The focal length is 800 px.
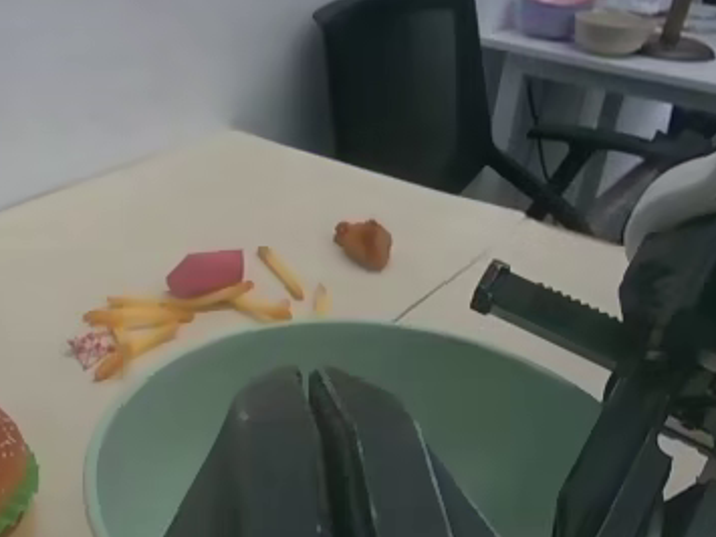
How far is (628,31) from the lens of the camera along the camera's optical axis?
3.763ft

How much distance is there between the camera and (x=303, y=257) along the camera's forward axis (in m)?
0.72

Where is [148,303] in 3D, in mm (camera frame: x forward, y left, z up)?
(615, 166, -28)

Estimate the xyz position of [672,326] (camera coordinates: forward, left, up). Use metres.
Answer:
(0.178, -0.066, -0.013)

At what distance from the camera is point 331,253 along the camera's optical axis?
2.391ft

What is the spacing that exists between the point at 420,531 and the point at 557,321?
15.9cm

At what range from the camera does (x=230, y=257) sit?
0.64m

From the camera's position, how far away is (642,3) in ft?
4.53

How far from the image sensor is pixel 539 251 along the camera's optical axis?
77.3 centimetres

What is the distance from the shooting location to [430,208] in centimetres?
83.1

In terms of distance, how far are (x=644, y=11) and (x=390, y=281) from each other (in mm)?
869

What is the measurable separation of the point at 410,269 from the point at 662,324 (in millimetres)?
532

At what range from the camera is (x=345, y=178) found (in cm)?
87.7

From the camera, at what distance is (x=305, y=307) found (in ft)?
2.10

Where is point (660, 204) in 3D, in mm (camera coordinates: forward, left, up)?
(212, -75, 15)
